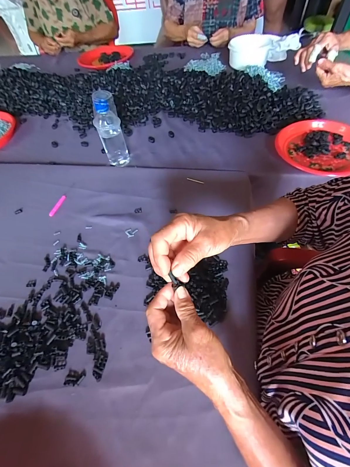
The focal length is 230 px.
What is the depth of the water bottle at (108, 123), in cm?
59.2
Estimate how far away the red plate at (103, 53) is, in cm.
109.0
